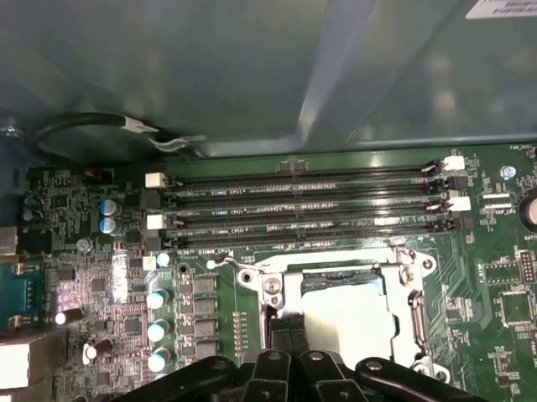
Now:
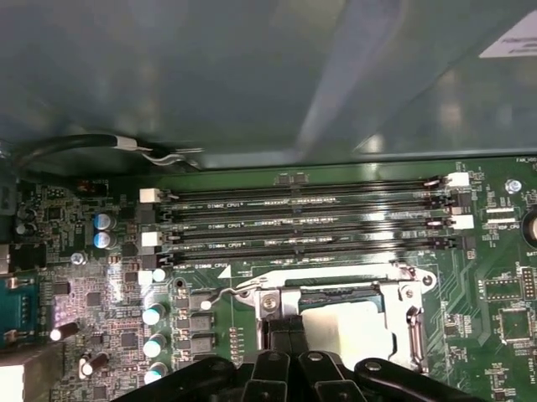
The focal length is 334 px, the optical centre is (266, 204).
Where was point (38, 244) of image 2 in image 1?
[44, 230]
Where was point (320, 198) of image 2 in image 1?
[321, 185]
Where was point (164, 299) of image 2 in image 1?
[168, 285]
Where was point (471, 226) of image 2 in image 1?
[469, 208]
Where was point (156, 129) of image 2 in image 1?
[162, 112]
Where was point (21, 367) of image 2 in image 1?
[26, 346]
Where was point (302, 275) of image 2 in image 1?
[304, 260]
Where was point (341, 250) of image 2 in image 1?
[342, 235]
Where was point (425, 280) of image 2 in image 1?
[425, 263]
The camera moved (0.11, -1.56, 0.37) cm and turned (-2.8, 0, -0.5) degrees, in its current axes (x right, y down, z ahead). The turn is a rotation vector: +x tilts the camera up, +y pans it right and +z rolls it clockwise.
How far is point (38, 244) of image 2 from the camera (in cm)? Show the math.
Same point in image 1: (44, 230)
Lens distortion: small
Without the rotation = (44, 230) rotated by (2.8, 0, 0.5) degrees = (44, 212)
Parallax in y = 212 - 244 = -32 px
Pixels from centre = 212 - 204 = 8 px
Depth = (focal length * move down - pixels from centre * move ahead) / parallax = (334 * (-1.56) - 8 * 0.37) / (-32) = (-521.04 - 2.96) / (-32) = -524 / (-32) = 16.4 cm
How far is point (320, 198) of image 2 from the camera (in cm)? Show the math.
Same point in image 1: (321, 185)
Lens distortion: small
Without the rotation = (321, 185) rotated by (2.8, 0, 0.5) degrees = (321, 169)
Parallax in y = 169 - 198 = -29 px
Pixels from centre = 169 - 204 = -35 px
Depth = (focal length * move down - pixels from centre * move ahead) / parallax = (334 * (-1.56) - (-35) * 0.37) / (-29) = (-521.04 - (-12.95)) / (-29) = -508.09 / (-29) = 17.5 cm
